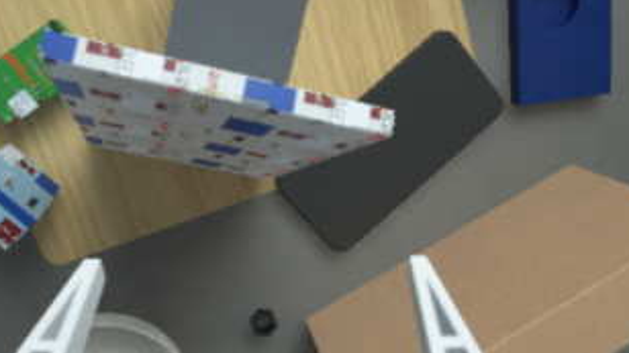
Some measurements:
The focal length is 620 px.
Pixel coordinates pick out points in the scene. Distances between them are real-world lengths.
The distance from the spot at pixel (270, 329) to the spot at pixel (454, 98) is 196 mm.
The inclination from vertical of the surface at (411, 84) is 90 deg.
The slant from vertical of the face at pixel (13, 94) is 90 deg.
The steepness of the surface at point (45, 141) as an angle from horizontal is 0 deg.
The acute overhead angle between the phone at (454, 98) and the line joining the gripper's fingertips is 40 deg.
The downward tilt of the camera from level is 71 deg.
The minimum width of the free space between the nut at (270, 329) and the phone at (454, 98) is 59 mm.
